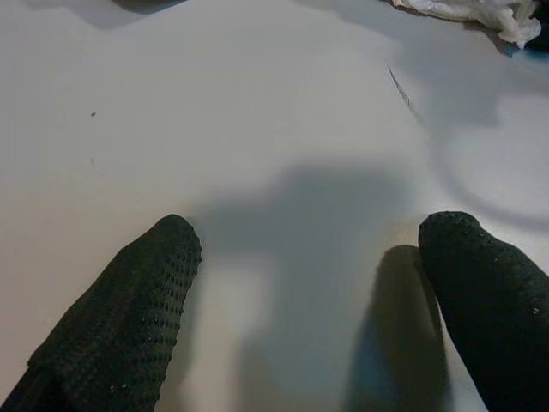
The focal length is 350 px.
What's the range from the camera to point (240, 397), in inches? Point (240, 397) sits 3.3 in from the camera.
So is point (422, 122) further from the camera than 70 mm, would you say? yep
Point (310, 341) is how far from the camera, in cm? Point (310, 341) appears at a camera distance of 9.1 cm.
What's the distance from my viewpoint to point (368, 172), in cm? Point (368, 172) appears at a camera distance of 12.0 cm.
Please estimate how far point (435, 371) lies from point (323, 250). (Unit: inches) distance from point (435, 371) to point (323, 250) is roughly 1.7 in
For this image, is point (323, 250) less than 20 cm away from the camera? yep
